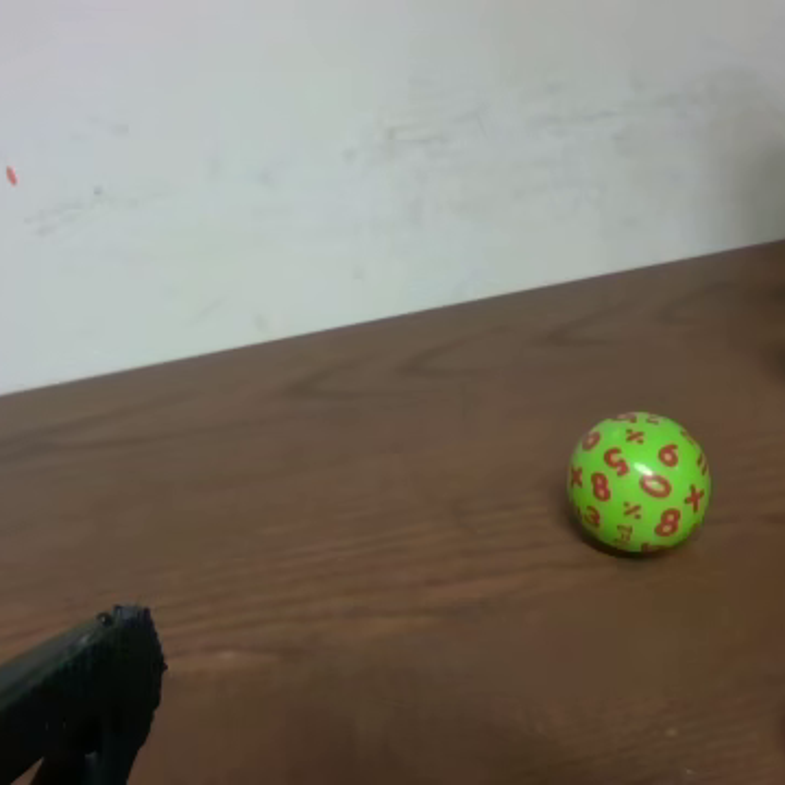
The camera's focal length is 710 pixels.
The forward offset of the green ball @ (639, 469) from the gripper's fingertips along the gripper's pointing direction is 19.2cm.
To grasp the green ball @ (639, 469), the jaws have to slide right.
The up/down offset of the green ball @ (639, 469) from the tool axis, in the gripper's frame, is 9.3cm down.
